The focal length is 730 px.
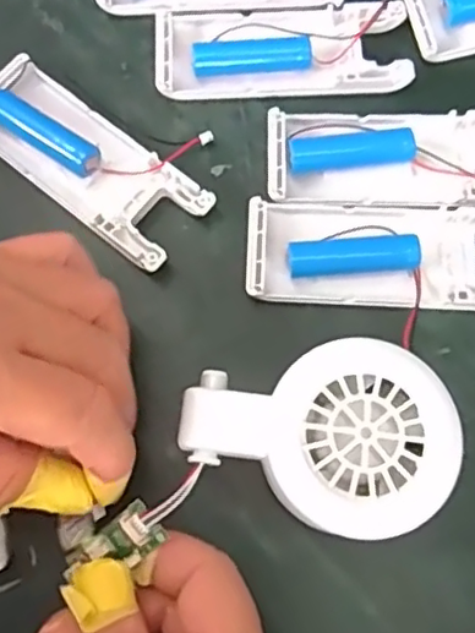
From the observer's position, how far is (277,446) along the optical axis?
224 mm

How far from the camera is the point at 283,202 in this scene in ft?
0.931

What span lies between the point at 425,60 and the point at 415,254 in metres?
0.089

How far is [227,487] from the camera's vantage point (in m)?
0.261

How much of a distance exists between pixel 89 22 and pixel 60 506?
0.203 meters

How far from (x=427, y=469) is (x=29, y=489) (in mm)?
120

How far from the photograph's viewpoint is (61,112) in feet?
0.970

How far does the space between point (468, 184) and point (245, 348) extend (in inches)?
4.31

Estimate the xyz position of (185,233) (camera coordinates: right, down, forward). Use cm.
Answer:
(-2.1, -3.4, 28.9)

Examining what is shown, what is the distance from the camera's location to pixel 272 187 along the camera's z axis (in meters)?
0.281

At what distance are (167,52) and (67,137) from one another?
0.055m

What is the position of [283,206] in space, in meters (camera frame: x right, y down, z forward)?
(0.018, -0.044, 0.284)

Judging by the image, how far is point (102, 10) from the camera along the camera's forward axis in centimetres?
30.5

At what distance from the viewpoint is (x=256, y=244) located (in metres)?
0.277

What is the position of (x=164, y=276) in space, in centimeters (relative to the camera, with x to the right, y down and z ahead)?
(-2.9, -1.7, 28.8)

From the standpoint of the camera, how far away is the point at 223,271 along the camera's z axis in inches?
11.31

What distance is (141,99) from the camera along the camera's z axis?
298 mm
